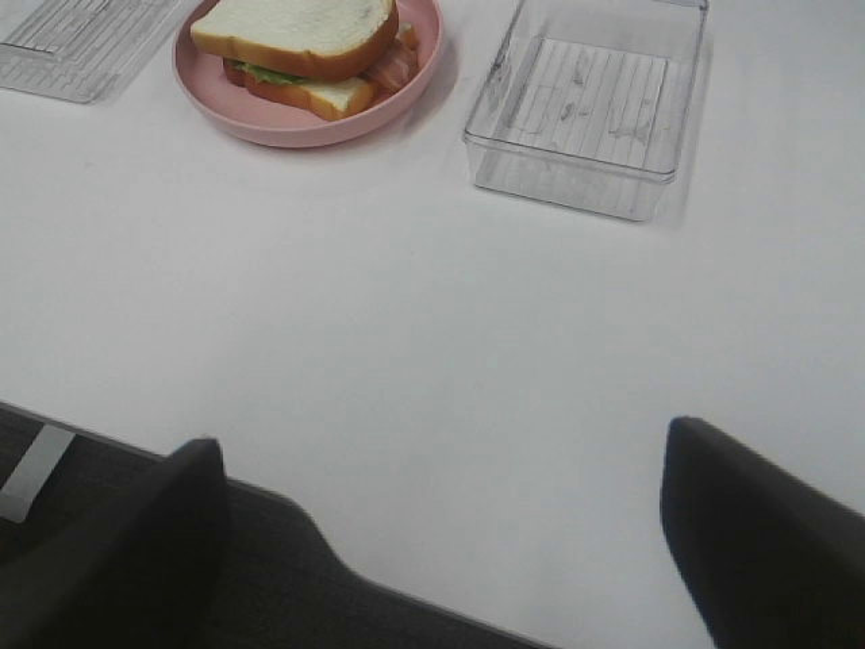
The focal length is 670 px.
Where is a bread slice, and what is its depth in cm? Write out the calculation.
Pixel: (314, 39)
Edges: (193, 40), (392, 40)
Apparent size = 392 − 193 = 199 px
Real size ≈ 14.4 cm
Distance from the camera = focal length × real size / apparent size = 670 × 14.4 / 199 = 48.5 cm
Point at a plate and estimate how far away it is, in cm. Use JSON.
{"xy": [257, 121], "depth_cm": 49.7}
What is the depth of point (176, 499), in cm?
9.8
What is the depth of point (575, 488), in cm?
34.6
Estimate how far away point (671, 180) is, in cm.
40.7
